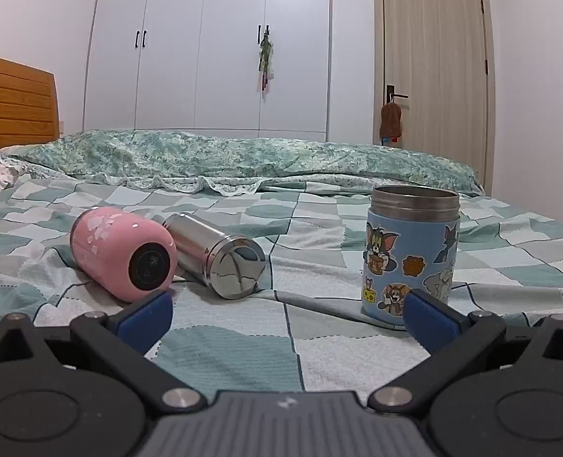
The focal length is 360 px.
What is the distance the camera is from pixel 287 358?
0.229 metres

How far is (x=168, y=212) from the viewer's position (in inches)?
27.86

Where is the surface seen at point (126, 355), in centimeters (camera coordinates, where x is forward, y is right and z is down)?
(7.6, -3.6, 3.0)

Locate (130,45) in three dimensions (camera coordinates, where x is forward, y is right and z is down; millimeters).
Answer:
(2113, -1051, -1232)

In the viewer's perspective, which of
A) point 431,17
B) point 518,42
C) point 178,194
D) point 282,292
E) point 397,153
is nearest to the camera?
point 282,292

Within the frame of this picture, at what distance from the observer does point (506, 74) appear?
6.475 feet

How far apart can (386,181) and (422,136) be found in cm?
136.0

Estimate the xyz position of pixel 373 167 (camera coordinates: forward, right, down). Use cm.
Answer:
(109.8, 28.8, -19.0)

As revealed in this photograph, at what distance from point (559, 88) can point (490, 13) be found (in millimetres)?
972

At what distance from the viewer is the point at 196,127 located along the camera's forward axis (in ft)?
7.309

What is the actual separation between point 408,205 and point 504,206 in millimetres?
743

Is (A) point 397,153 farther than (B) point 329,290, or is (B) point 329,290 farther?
(A) point 397,153

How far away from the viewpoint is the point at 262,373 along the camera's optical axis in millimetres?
212

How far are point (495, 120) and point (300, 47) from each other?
4.760ft

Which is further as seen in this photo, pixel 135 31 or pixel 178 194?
pixel 135 31

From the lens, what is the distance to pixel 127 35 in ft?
6.881

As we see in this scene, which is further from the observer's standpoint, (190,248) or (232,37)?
(232,37)

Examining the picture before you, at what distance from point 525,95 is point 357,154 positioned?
5.073 ft

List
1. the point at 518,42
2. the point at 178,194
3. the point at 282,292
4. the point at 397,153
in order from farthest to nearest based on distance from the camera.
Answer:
the point at 518,42 > the point at 397,153 > the point at 178,194 > the point at 282,292

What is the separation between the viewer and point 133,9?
6.742ft

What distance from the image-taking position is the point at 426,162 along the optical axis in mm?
1159

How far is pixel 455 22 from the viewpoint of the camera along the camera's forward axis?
2.030 m

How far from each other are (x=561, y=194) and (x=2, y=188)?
247.9 centimetres
